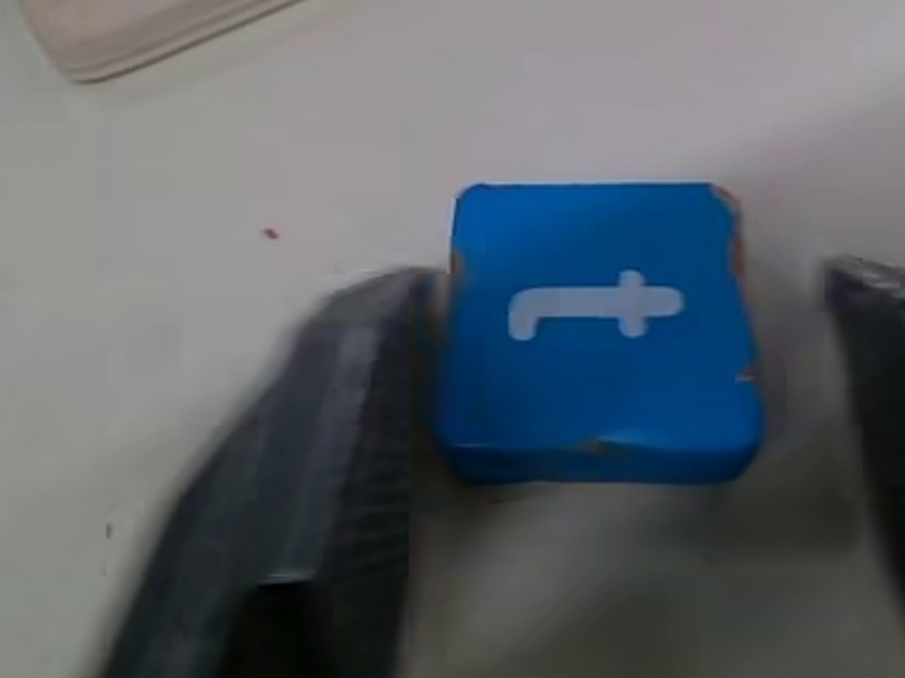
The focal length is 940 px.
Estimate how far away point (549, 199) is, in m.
0.105
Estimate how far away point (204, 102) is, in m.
0.123
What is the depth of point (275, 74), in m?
0.125
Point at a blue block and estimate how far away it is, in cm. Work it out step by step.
Pixel: (599, 341)
Edges: (447, 334), (750, 334)
Size in pixels = 750 - 447 = 303 px
Physical size ≈ 3.1 cm
Depth = focal length × physical size / size in pixels = 940 × 3.1 / 303 = 9.6 cm
